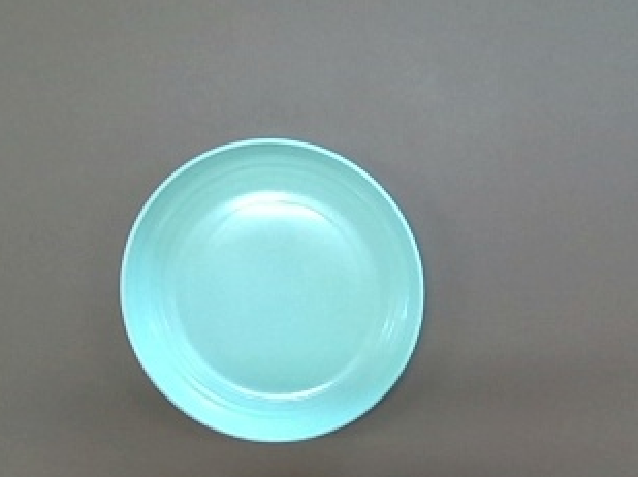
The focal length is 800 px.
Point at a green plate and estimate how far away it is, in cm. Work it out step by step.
Pixel: (271, 281)
Endpoints: (120, 290), (422, 290)
Apparent span = 422 - 120 = 302 px
Actual span ≈ 19.6 cm
Distance from the camera = focal length × actual span / apparent span = 800 × 19.6 / 302 = 51.9 cm
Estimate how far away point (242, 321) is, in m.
0.545
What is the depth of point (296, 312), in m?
0.543
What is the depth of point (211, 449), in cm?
56.5
